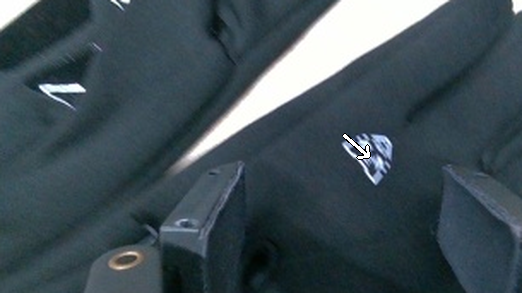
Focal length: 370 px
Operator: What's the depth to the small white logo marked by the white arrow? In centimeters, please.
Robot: 10.7 centimeters
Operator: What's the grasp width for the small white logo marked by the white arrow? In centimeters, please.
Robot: 1.2 centimeters
